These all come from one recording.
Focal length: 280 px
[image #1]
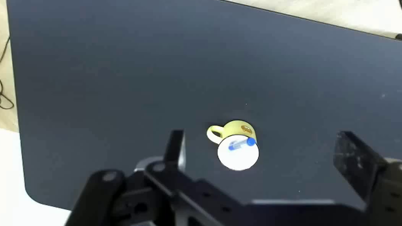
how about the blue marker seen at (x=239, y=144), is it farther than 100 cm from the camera Nope.
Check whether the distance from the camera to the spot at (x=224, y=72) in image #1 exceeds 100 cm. Nope.
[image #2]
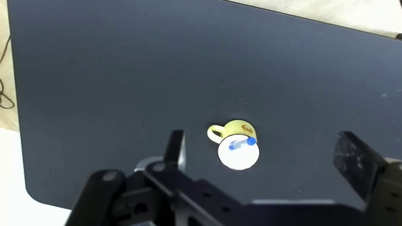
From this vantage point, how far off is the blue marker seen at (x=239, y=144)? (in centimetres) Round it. Somewhere near 62 cm.
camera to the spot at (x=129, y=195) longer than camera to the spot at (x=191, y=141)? Nope.
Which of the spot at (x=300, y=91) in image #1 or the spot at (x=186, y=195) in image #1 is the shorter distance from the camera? the spot at (x=186, y=195) in image #1
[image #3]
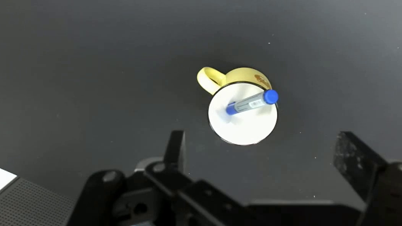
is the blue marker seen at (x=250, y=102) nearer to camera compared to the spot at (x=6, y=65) Yep.
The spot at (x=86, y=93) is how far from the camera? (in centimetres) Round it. The camera is 51 cm from the spot at (x=86, y=93).
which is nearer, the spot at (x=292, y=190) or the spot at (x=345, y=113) The spot at (x=345, y=113), it seems.
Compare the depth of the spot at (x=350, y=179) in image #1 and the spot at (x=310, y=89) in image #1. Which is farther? the spot at (x=310, y=89) in image #1
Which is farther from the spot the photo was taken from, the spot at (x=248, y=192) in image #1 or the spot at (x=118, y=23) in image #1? The spot at (x=248, y=192) in image #1 is further.
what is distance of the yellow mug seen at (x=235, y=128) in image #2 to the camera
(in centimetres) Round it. Approximately 64 cm.
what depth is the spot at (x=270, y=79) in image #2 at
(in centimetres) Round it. I'd say 64 cm.
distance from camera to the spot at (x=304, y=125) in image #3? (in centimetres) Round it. Maybe 46 cm.
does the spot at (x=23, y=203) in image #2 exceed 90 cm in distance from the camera Yep.
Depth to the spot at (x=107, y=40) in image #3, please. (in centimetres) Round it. Close to 46 cm.
